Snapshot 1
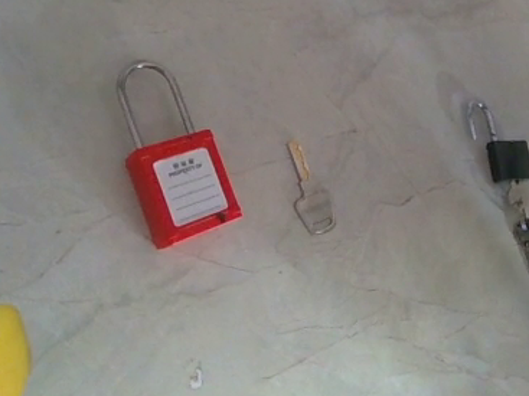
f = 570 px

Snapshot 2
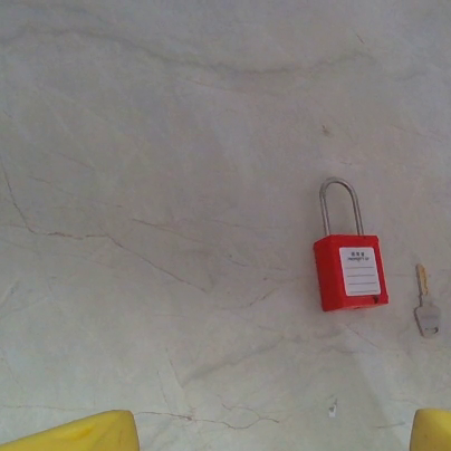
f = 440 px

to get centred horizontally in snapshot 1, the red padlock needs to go right.
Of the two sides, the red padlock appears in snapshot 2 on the right.
